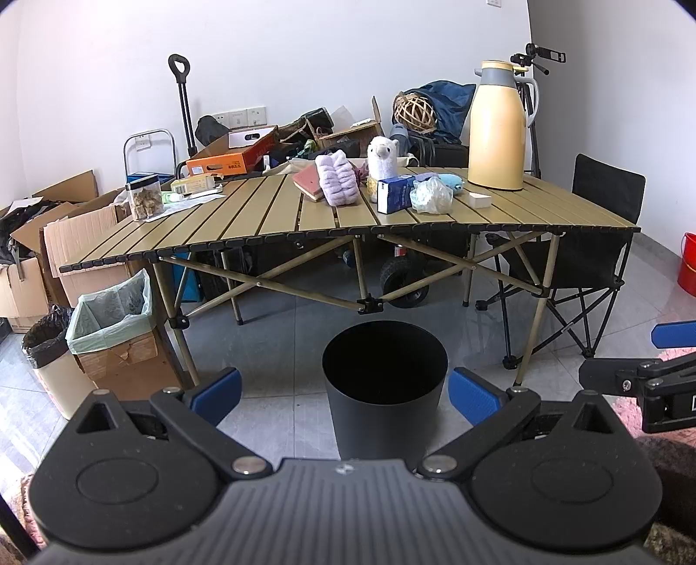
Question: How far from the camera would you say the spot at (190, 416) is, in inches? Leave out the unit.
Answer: 3.0

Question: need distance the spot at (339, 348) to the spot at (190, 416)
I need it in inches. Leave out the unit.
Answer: 21.5

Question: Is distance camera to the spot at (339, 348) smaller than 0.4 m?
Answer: no

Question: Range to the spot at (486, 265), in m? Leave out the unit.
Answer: 1.442

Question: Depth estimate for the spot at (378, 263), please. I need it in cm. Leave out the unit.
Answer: 148.5

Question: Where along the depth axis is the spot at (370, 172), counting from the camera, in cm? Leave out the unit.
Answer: 54.0

